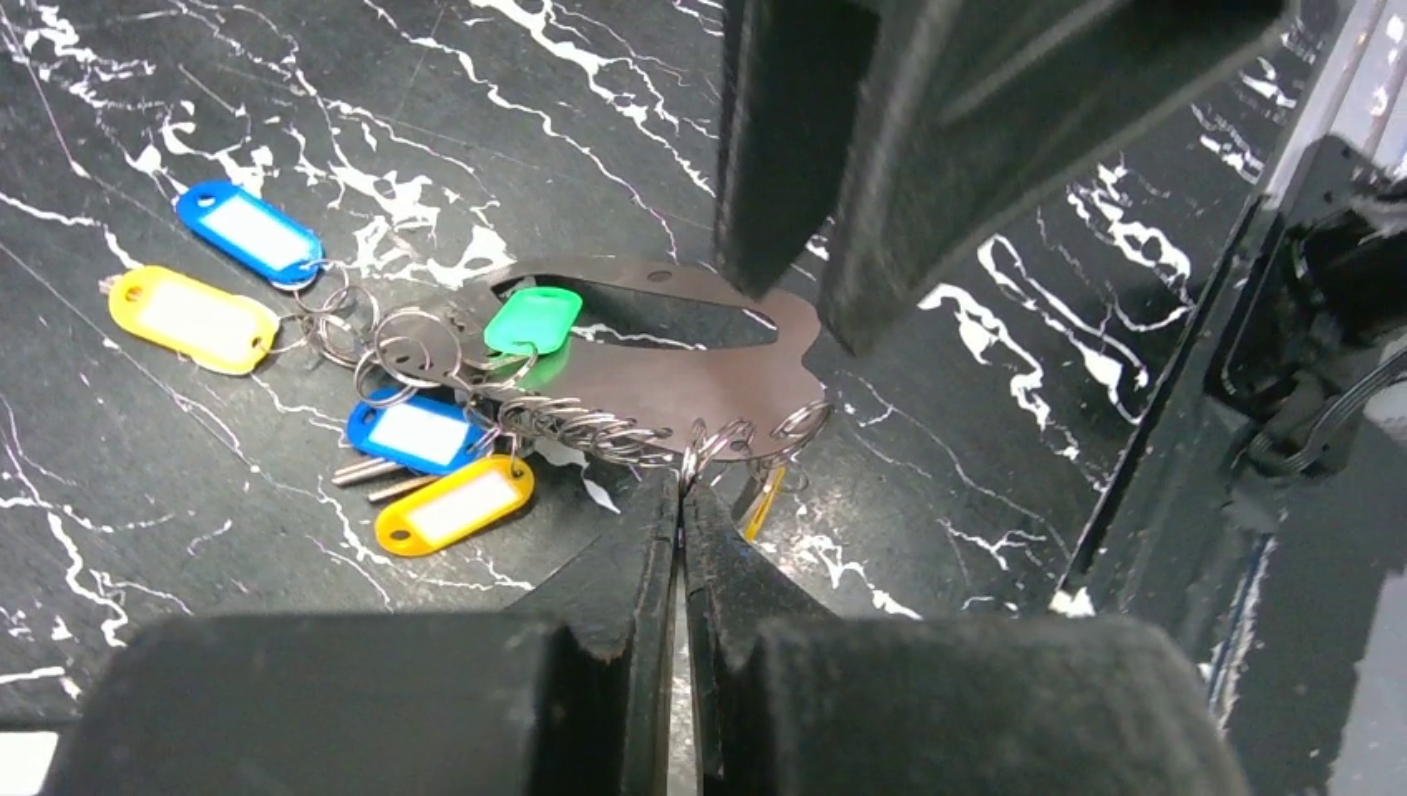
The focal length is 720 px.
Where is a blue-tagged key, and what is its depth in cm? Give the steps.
Location: (221, 211)
Endpoints: (187, 189), (315, 274)
Size in pixels = √((315 − 187)² + (274 − 189)²) = 154 px
True size ≈ 5.1 cm
Depth = focal length × true size / size in pixels = 720 × 5.1 / 154 = 23.8 cm
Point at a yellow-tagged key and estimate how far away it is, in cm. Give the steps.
Location: (481, 493)
Endpoints: (382, 543), (530, 469)
Size in pixels = √((530 − 382)² + (543 − 469)²) = 165 px
True size ≈ 4.9 cm
Depth = focal length × true size / size in pixels = 720 × 4.9 / 165 = 21.4 cm
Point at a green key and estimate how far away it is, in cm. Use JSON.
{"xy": [535, 319], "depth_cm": 20.3}
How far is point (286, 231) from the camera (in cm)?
23.4
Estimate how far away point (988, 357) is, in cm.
29.3
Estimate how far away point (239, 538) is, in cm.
20.8
